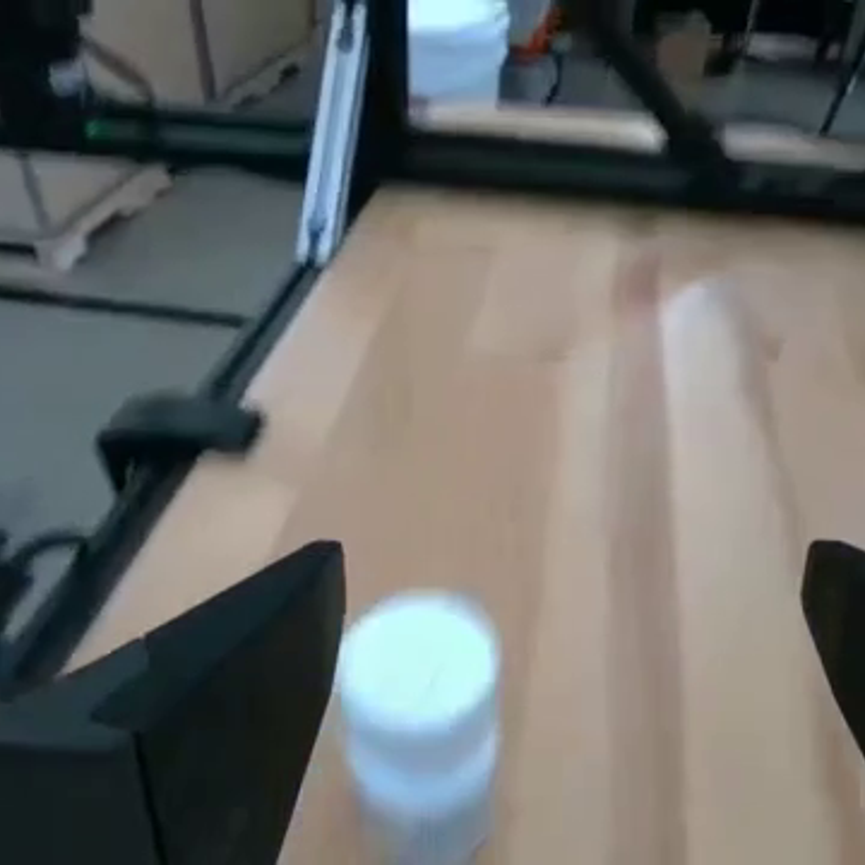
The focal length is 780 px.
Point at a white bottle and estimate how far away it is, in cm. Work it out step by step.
Position in the image: (416, 681)
Opposite edges: (344, 728), (498, 728)
Apparent size = 498 - 344 = 154 px
Real size ~ 3.3 cm
Depth = focal length * real size / apparent size = 780 * 3.3 / 154 = 16.7 cm
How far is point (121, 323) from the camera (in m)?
1.818
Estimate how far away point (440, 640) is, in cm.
16.4
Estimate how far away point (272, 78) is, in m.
2.991
